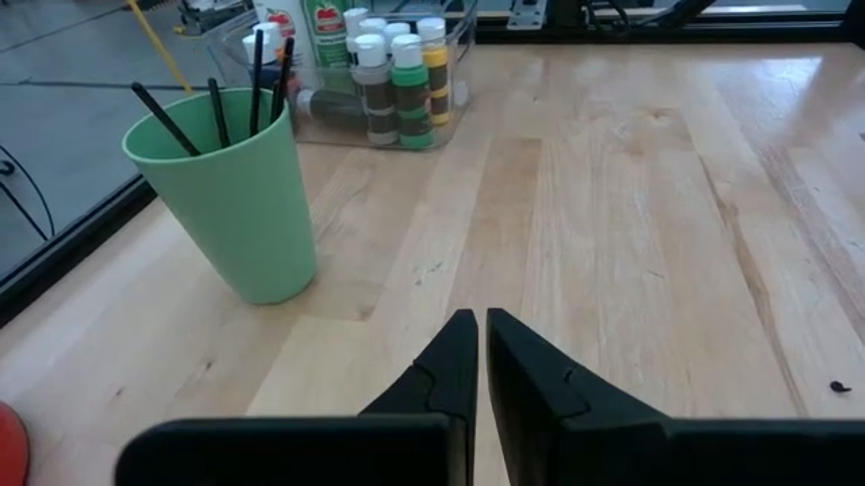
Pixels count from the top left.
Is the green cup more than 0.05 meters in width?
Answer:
yep
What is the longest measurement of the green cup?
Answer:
~0.123 meters
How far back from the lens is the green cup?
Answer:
~0.227 meters
